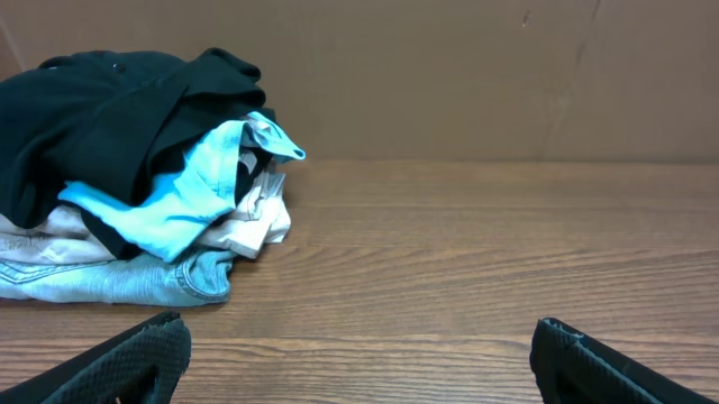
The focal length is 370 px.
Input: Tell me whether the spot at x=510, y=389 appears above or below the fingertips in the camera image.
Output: Below
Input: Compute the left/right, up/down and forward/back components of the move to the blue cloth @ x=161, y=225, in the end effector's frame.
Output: 164 mm to the left, 76 mm down and 189 mm forward
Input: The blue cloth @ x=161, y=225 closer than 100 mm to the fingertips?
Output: No
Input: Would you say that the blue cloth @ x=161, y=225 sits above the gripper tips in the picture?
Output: Yes
